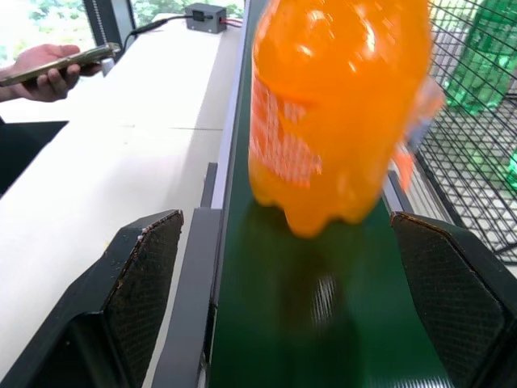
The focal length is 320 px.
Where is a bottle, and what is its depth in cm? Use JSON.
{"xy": [339, 112], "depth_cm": 10.3}
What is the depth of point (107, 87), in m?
0.46
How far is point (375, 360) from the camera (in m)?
0.11
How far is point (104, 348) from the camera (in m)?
0.06
